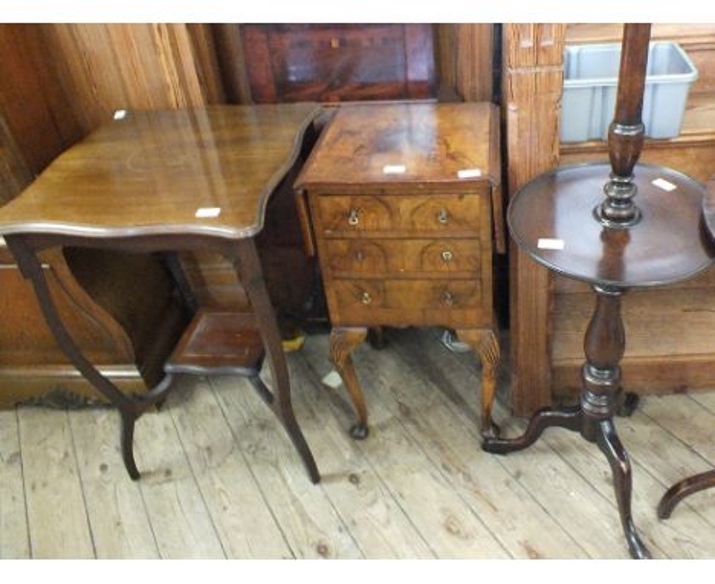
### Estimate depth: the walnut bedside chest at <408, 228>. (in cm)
208.5 cm

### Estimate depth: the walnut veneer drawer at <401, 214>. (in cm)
207.0 cm

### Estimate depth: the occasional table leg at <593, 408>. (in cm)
218.8 cm

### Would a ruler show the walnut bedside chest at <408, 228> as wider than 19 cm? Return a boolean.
true

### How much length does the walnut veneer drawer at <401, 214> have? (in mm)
337 mm

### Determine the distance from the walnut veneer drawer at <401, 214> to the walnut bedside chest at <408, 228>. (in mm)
35 mm

